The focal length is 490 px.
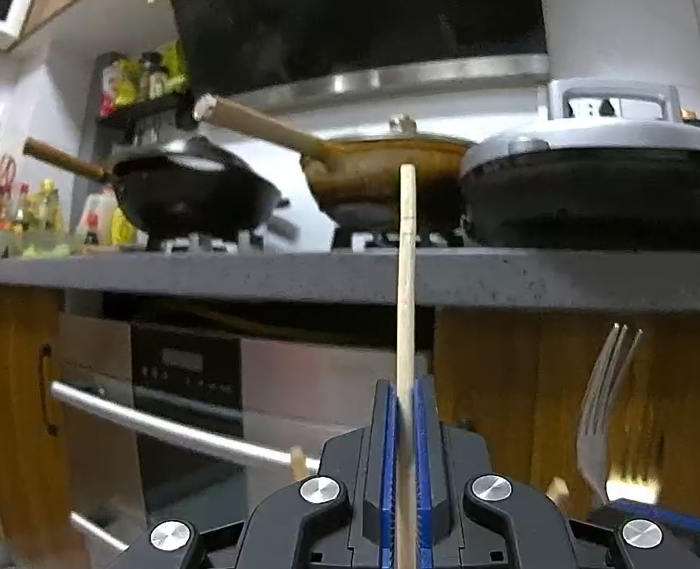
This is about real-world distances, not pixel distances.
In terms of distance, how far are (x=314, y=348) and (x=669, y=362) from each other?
1.030ft

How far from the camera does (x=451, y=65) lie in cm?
91.0

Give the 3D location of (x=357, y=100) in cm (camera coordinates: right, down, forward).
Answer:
(1.1, -42.8, 107.5)

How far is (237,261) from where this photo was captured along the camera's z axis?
460mm

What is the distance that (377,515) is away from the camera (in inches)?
3.03

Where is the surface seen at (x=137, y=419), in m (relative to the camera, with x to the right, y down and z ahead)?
(-0.248, 0.154, 0.506)

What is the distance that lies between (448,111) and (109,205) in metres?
0.999

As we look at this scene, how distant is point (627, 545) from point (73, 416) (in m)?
0.772

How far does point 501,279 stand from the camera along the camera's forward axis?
35.2cm

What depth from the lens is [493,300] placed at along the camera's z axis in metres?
0.355

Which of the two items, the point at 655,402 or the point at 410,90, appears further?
the point at 410,90

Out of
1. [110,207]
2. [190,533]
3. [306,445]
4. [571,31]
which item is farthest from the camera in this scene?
[110,207]

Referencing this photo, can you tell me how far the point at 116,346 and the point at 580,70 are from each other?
0.975 meters

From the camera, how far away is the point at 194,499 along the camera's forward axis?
20.80 inches

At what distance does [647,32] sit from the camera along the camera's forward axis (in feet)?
2.544

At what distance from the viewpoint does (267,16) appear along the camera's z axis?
0.987 m

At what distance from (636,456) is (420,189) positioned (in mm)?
427

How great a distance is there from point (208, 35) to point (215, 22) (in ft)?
0.139

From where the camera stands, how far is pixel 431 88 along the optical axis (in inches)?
39.44

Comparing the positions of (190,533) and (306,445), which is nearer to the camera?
(190,533)

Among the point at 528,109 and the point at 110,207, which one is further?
the point at 110,207

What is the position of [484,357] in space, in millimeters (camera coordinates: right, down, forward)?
(110, 61, 384)

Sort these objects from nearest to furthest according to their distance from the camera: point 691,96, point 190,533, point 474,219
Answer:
point 190,533, point 474,219, point 691,96
